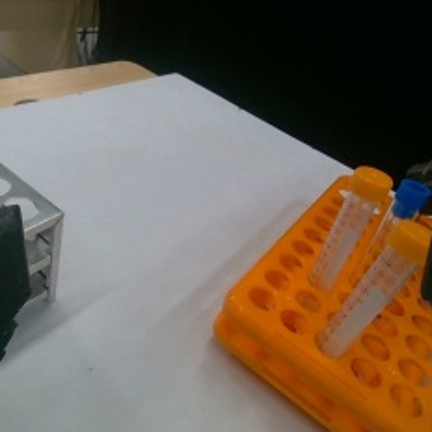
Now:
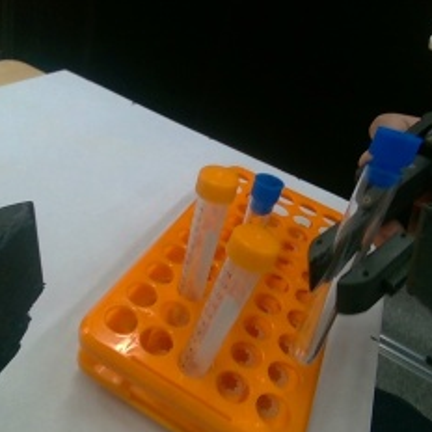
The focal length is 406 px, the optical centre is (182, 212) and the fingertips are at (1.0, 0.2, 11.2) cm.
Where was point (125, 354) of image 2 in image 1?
[268, 328]
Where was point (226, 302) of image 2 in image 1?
[371, 293]
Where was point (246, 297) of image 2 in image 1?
[394, 289]
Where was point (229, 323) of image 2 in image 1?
[373, 313]
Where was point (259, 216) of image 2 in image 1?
[398, 219]
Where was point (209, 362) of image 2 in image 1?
[345, 347]
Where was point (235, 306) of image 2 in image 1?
[381, 297]
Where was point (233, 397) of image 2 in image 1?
[364, 383]
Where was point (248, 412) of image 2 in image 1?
[382, 396]
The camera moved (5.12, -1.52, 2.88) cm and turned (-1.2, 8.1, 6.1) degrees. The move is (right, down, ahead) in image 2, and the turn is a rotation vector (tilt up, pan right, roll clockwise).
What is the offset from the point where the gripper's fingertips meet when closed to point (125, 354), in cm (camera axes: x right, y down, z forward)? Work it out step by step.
Match in image 1: (268, 328)
Lens distortion: small
Without the rotation = (268, 328) rotated by (1.2, -8.1, -6.1) degrees = (220, 310)
Shift in x = 220 - 125 = 95 px
Pixels from centre = 220 - 182 = 38 px
Depth = (focal length × move right - pixels from centre × move ahead) / shift = (406 × 5.12 - 38 × 2.88) / 95 = (2078.72 - 109.44) / 95 = 1969.28 / 95 = 20.7 cm
Right of the camera = (x - centre x) × depth / focal length = (125 - 182) × 20.7 / 406 = -2.9 cm
Down from the camera = (y - centre y) × depth / focal length = (354 - 212) × 20.7 / 406 = 7.2 cm
Offset = (right, down, depth) - fingertips = (-2.9, 7.2, 20.7) - (1.0, 0.2, 11.2) = (-3.9, 7.0, 9.5) cm
Between the fingers? no
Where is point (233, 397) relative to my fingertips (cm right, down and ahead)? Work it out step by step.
Match in image 1: (364, 383)
Lens distortion: small
Without the rotation = (364, 383) rotated by (1.2, -8.1, -6.1) degrees = (313, 348)
Shift in x = 313 - 233 = 80 px
Pixels from centre = 313 - 182 = 131 px
Depth = (focal length × move right - pixels from centre × move ahead) / shift = (406 × 5.12 - 131 × 2.88) / 80 = (2078.72 - 377.28) / 80 = 1701.44 / 80 = 21.3 cm
Right of the camera = (x - centre x) × depth / focal length = (233 - 182) × 21.3 / 406 = 2.7 cm
Down from the camera = (y - centre y) × depth / focal length = (397 - 212) × 21.3 / 406 = 9.7 cm
Offset = (right, down, depth) - fingertips = (2.7, 9.7, 21.3) - (1.0, 0.2, 11.2) = (1.7, 9.5, 10.1) cm
Between the fingers? no
